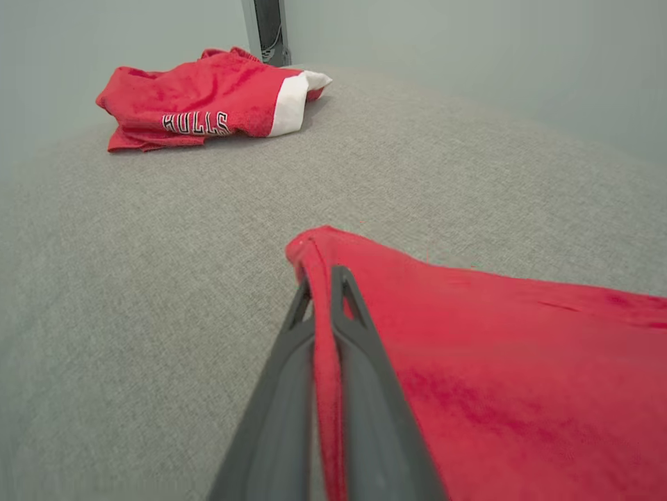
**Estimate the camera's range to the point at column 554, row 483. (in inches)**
Somewhere near 4.7 in.

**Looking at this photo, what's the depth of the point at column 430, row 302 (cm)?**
Around 16.0 cm.

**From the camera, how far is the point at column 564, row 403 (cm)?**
That's 13.0 cm.

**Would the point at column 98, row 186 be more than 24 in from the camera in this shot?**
no

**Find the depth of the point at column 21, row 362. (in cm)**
The depth is 18.2 cm.

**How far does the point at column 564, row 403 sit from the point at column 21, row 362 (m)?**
That's roughly 0.270 m.

